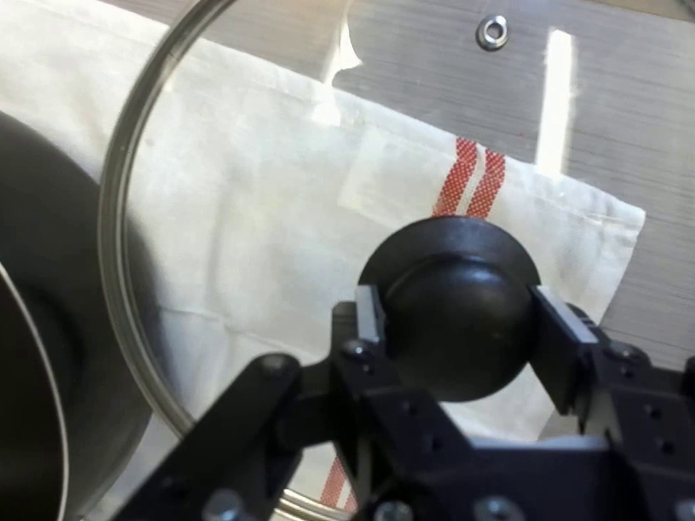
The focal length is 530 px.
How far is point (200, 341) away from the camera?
0.966 ft

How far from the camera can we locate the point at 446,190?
0.878ft

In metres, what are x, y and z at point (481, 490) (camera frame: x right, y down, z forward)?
(0.019, 0.033, 0.077)

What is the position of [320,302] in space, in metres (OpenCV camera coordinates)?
(-0.015, 0.023, 0.288)

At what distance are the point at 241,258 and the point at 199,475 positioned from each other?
0.671 ft

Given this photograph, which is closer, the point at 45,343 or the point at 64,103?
the point at 45,343

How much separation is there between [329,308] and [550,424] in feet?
0.46

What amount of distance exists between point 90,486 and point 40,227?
10.3 cm

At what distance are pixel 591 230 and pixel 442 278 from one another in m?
0.14

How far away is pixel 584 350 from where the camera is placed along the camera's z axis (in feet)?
0.43

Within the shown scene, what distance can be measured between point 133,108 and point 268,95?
0.08 meters

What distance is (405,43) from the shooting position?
0.26 metres

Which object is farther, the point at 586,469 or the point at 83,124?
the point at 83,124

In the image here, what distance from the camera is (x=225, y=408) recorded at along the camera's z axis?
0.10 m

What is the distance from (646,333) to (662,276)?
0.03 metres

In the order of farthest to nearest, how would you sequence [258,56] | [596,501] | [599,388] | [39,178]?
[258,56], [39,178], [599,388], [596,501]

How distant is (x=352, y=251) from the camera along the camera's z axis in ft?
0.92

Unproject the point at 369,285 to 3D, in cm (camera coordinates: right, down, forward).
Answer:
(0.7, 0.8, 16.3)

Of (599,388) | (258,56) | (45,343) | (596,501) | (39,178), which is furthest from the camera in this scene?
(258,56)

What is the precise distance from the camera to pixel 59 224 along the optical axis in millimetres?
212

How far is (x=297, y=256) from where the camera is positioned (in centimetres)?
28.3

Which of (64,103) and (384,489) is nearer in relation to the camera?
(384,489)

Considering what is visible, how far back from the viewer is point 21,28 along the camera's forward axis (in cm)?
27.1
